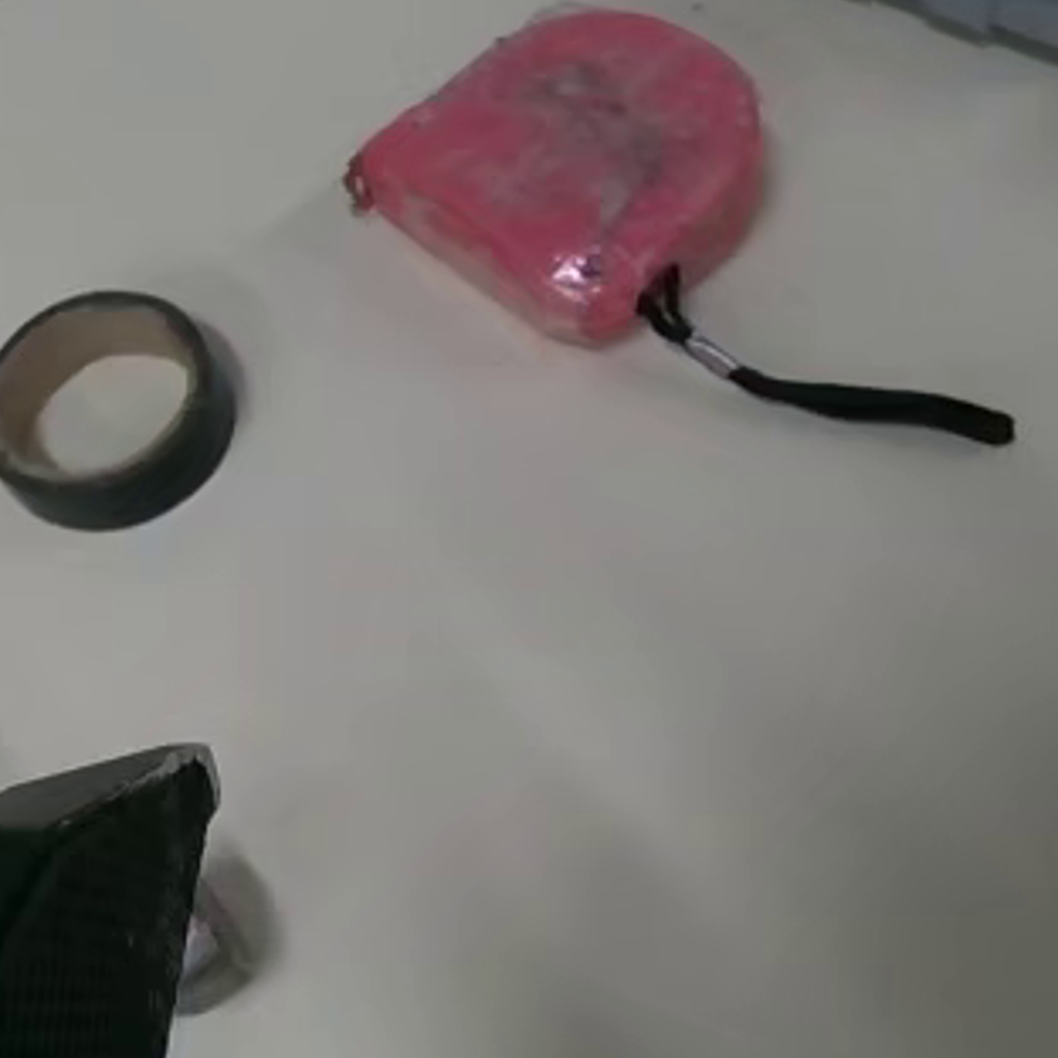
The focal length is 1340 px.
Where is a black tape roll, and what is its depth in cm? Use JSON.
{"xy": [96, 327], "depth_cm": 23.7}
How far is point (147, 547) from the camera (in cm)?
22.1
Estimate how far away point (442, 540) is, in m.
0.214
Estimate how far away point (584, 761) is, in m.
0.195
